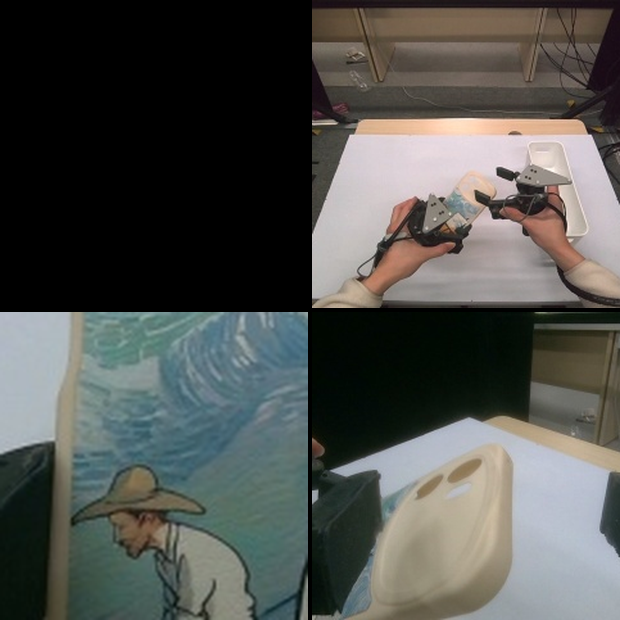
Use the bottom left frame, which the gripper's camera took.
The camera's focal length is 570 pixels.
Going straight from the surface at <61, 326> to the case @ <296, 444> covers 299 mm.
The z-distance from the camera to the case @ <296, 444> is 78 mm.
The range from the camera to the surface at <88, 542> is 85 mm.
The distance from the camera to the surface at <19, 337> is 360 mm.
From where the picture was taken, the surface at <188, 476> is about 81 mm away.
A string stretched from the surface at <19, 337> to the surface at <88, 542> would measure 298 mm.
